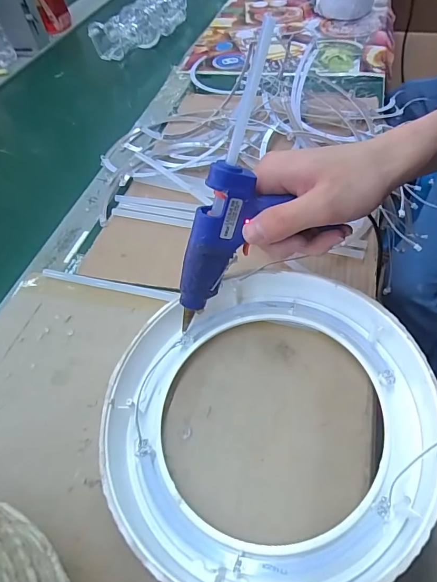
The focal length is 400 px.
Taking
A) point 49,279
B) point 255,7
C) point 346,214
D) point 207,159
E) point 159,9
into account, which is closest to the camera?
point 346,214

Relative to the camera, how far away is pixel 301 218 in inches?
10.00

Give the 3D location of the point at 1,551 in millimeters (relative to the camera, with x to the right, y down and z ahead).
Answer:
(-94, 114, 192)

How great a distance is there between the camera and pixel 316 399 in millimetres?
297

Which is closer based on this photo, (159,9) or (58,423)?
(58,423)

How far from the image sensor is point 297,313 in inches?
12.74

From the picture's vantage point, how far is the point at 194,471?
27.8 centimetres

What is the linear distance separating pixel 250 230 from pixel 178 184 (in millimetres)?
209

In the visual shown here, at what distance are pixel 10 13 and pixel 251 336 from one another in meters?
0.778

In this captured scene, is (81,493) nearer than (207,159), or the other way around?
(81,493)

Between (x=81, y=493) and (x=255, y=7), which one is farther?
(x=255, y=7)

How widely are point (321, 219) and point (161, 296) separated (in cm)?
17.6

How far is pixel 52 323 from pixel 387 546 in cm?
30.4

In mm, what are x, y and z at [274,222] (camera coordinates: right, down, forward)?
(36, -44, 257)

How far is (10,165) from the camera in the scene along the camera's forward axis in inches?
30.87

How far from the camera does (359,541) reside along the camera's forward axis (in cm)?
23.5

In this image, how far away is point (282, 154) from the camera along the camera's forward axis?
26.6 cm

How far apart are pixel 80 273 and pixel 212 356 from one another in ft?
0.529

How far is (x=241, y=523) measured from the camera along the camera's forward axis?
0.253m

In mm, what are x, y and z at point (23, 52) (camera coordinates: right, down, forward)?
(-375, -463, 795)

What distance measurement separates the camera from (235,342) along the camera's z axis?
334mm

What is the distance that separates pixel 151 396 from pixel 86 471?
0.063 m

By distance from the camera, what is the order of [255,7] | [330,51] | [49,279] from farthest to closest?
[255,7] > [330,51] > [49,279]
